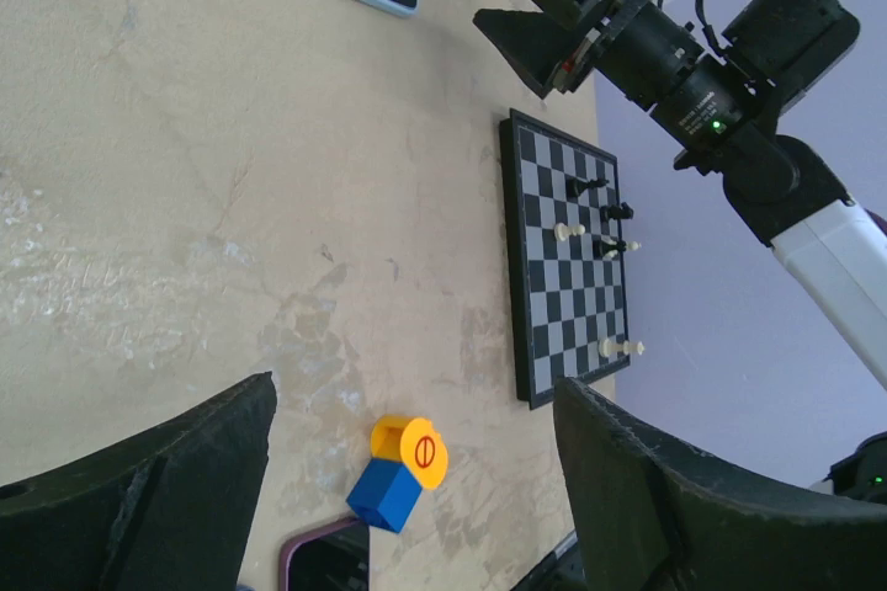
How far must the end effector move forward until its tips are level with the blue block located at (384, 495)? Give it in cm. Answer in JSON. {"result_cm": 6.1}
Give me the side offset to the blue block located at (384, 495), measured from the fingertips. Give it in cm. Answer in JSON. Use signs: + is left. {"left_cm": 3.1}
